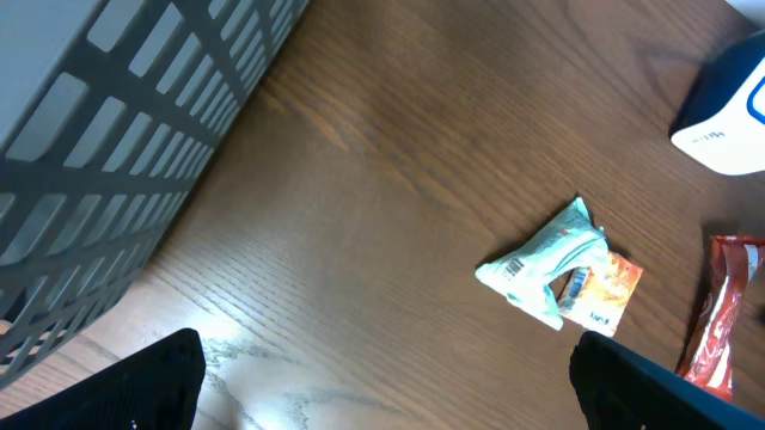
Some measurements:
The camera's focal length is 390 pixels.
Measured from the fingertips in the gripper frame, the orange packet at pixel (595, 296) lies 0.198 m right, 0.156 m down and 0.222 m forward.
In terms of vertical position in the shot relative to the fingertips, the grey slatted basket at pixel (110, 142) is further up.
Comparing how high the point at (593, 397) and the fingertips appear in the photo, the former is lower.
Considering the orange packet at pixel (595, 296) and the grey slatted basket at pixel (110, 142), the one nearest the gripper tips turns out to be the grey slatted basket.
